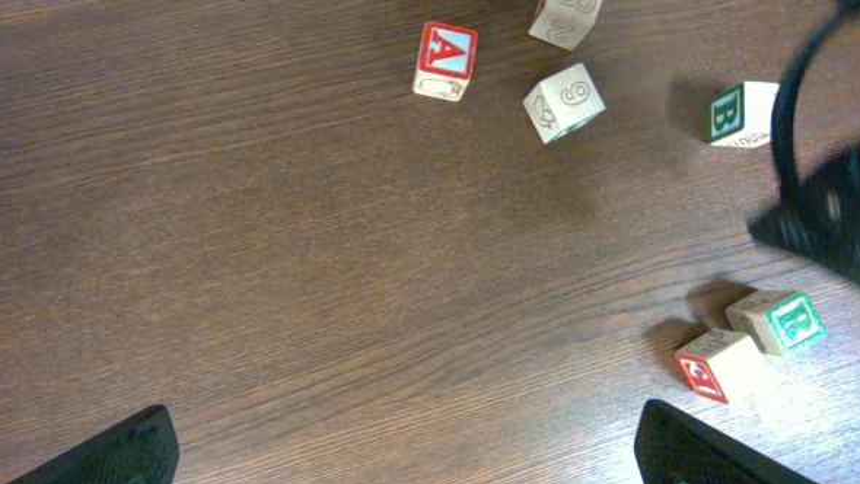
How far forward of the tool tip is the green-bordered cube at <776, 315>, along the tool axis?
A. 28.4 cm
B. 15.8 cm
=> B.
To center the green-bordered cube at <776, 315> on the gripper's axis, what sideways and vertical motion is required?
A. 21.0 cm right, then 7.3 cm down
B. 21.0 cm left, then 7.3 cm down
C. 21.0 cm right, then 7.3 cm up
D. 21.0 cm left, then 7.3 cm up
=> A.
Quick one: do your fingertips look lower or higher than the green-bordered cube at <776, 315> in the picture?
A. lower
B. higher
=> A.
